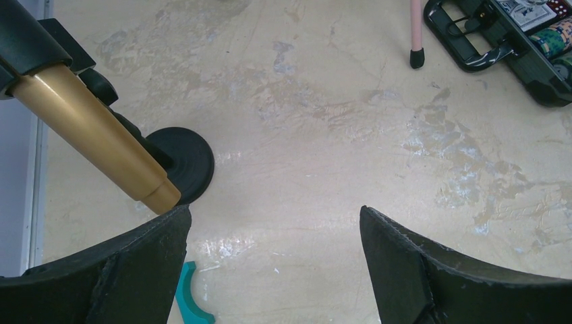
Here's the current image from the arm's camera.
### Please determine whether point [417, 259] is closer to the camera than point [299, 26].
yes

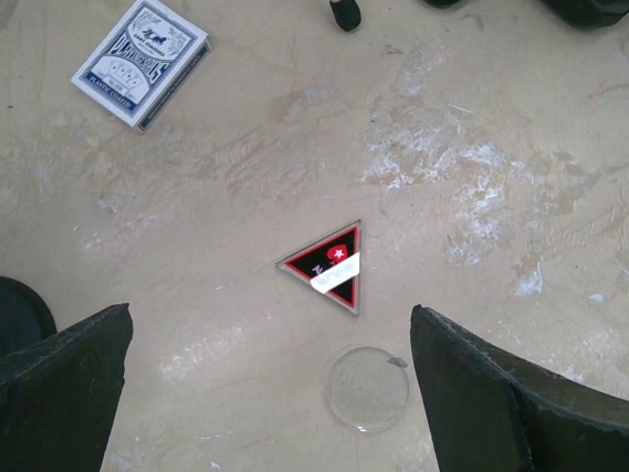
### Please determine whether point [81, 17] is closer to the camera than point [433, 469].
no

